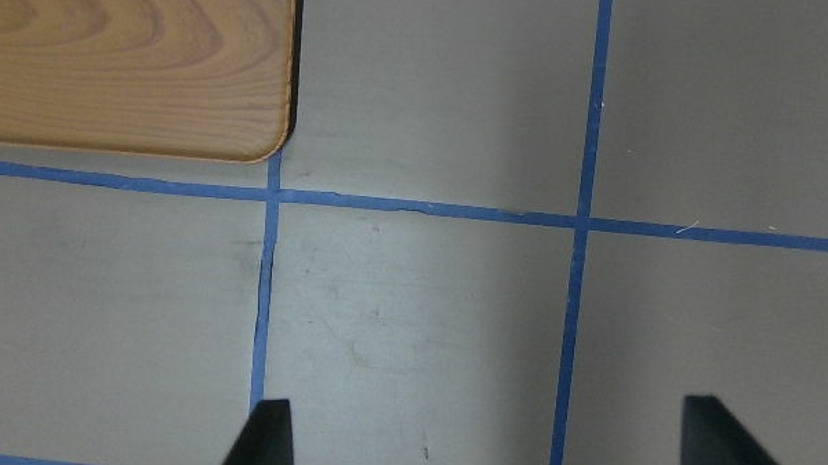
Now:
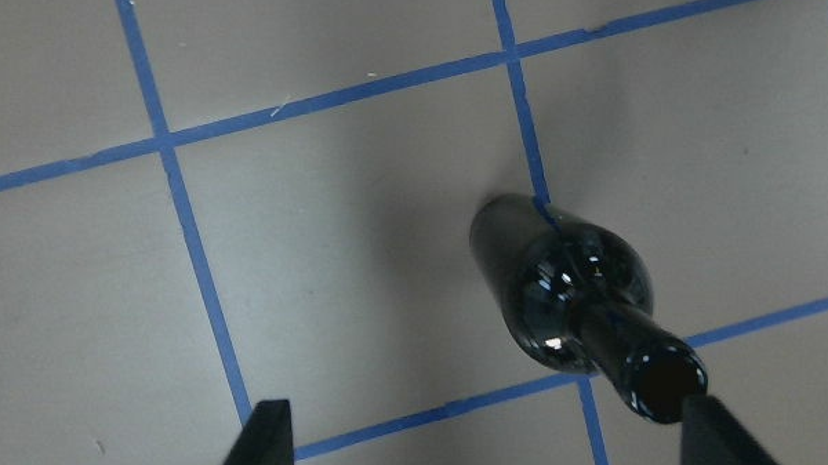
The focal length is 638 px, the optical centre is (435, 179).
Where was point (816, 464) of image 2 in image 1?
out of view
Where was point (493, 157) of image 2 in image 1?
out of view
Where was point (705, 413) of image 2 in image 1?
on the gripper
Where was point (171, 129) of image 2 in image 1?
[592, 214]
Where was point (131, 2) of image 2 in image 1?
[602, 104]
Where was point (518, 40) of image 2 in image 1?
out of view
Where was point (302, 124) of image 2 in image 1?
[698, 248]
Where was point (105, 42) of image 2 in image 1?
[569, 128]
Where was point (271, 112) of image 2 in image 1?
[677, 229]
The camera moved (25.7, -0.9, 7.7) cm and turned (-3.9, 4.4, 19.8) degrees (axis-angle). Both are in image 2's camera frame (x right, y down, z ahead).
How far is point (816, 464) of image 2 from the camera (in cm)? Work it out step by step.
In image 1: out of view, so can't triangulate
Depth ≈ 49.6 cm
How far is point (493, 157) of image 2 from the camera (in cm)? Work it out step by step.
In image 1: out of view, so can't triangulate
Depth ≈ 44.7 cm
